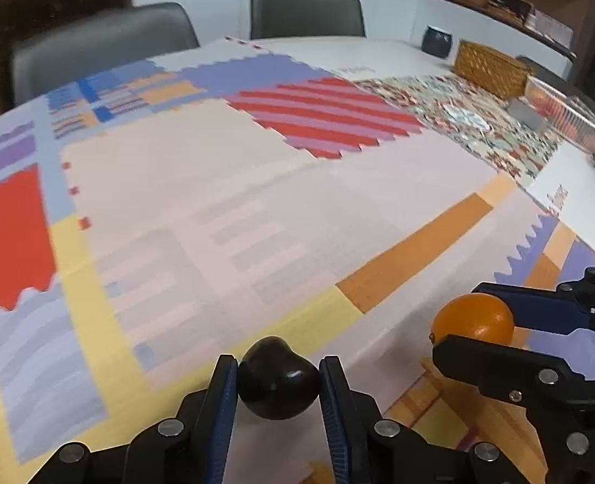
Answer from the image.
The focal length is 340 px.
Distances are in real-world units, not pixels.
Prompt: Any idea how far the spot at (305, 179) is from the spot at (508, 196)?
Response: 21.5 centimetres.

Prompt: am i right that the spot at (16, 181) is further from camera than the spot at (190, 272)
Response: Yes.

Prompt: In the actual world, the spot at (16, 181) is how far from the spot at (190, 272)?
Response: 22.5 centimetres.

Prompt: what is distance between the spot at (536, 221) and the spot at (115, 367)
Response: 37.0 centimetres.

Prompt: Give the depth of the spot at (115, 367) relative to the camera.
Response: 13.8 centimetres.

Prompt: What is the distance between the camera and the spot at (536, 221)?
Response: 27.8 centimetres.

